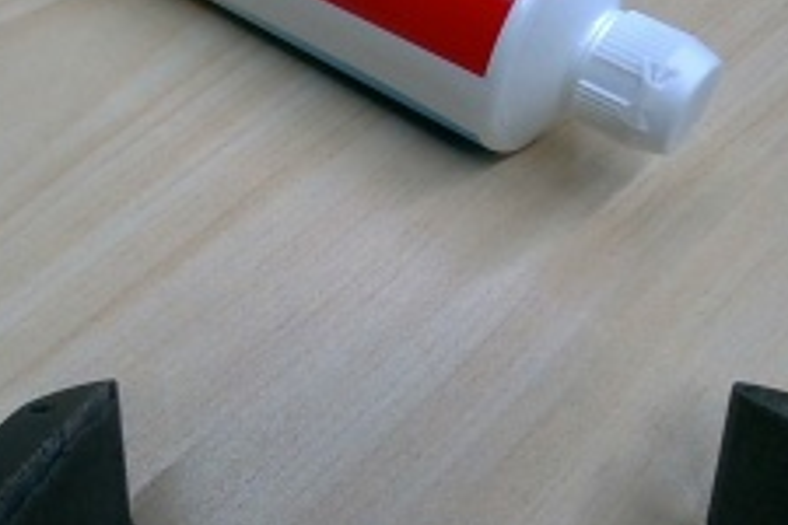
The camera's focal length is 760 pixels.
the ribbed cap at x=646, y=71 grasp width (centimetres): 1.9
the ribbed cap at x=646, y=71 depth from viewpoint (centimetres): 11.6
